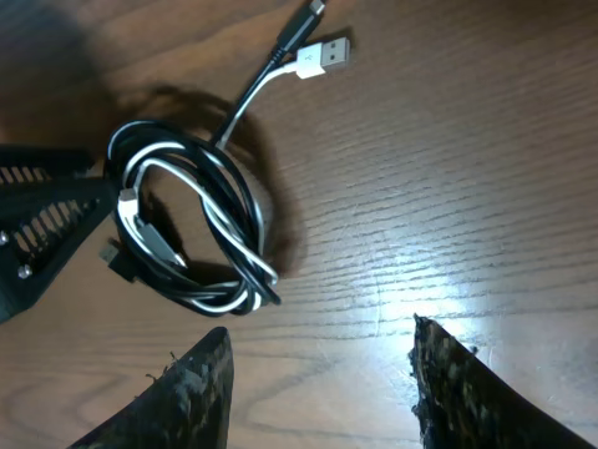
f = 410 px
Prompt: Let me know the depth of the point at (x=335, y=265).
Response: 23.2 centimeters.

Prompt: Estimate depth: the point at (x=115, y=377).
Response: 34.7 centimeters.

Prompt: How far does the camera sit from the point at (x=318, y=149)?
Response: 21.2 centimeters.

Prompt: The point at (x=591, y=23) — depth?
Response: 15.3 centimeters.

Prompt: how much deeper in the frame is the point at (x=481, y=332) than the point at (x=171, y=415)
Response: 15.2 centimeters.

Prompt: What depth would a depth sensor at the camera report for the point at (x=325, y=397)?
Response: 27.0 centimeters.

